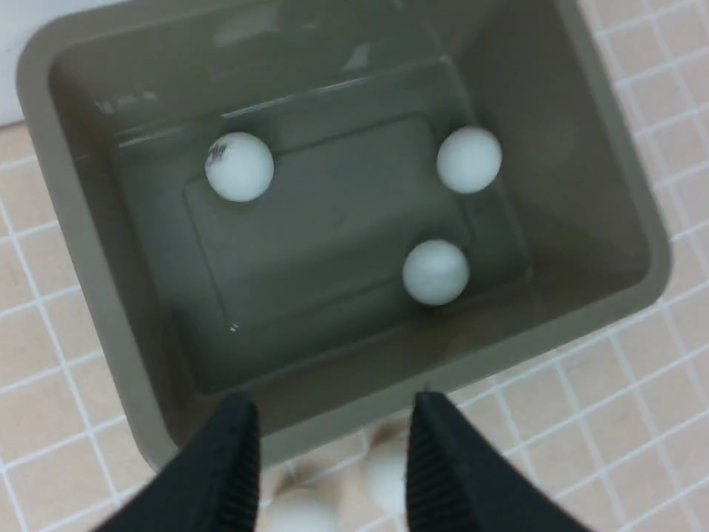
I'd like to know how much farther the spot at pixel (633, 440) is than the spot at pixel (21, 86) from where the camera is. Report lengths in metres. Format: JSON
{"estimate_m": 0.159}
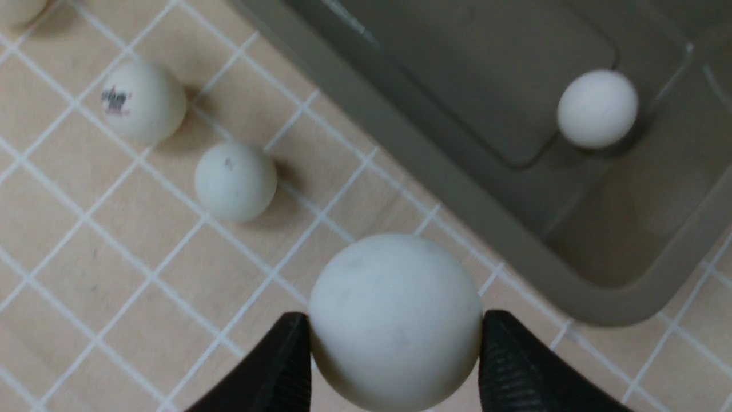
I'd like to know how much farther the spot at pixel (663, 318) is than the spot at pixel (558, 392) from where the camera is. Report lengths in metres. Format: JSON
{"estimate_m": 0.211}
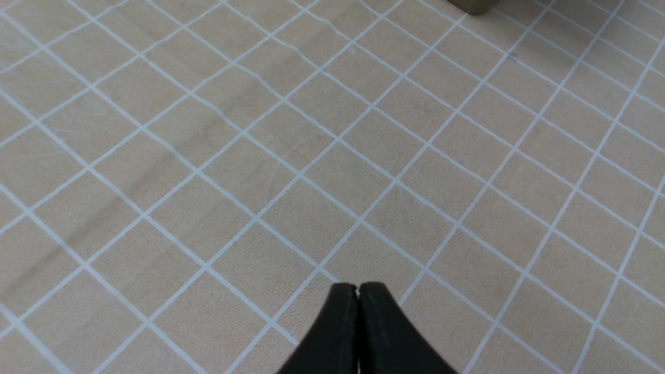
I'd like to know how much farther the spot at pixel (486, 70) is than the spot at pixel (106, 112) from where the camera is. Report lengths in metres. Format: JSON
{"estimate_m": 0.065}
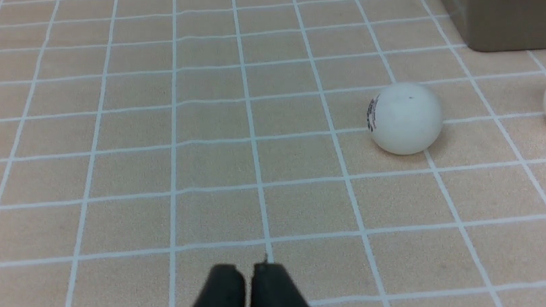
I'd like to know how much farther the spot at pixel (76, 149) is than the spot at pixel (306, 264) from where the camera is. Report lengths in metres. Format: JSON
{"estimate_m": 0.065}
